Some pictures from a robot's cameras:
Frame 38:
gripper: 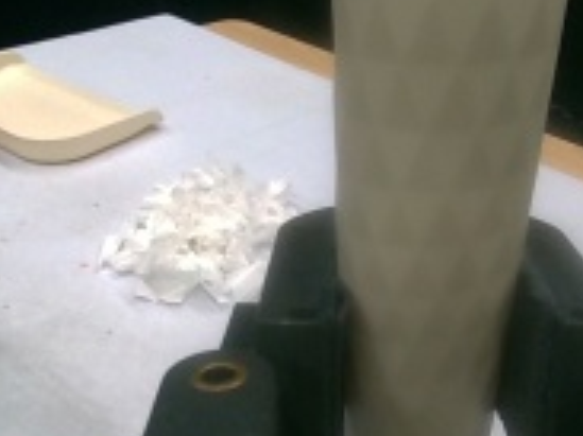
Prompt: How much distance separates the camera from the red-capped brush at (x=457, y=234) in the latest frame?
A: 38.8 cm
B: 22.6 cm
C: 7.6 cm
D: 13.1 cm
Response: C

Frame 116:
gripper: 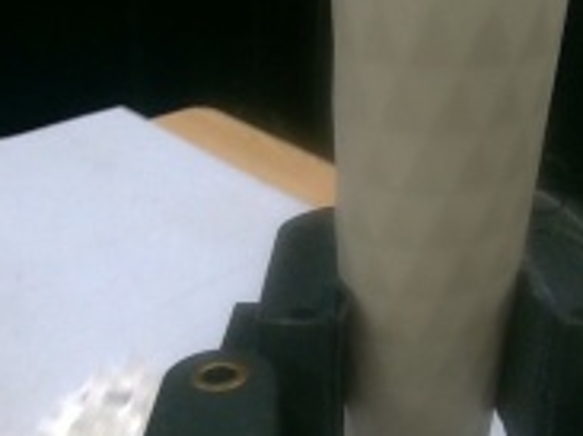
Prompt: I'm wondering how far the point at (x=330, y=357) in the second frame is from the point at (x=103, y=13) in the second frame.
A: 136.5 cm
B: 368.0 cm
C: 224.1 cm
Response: A

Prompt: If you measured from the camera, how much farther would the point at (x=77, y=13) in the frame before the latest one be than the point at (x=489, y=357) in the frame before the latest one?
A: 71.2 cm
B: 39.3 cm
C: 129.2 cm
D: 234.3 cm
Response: C

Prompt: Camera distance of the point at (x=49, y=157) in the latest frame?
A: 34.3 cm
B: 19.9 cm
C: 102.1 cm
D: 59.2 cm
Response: D

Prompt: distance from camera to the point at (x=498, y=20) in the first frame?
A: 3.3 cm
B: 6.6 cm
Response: B

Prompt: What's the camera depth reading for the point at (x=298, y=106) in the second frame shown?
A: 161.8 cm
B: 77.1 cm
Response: A

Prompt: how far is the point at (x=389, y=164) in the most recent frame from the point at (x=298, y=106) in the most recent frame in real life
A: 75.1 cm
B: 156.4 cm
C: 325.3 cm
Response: B

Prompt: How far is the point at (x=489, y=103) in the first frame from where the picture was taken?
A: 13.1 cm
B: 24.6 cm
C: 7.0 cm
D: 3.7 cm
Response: C

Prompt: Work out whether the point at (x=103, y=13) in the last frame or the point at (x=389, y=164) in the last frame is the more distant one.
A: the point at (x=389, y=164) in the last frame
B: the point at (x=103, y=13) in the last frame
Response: B

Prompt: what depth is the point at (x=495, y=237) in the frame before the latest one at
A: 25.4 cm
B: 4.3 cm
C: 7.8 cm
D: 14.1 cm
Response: C

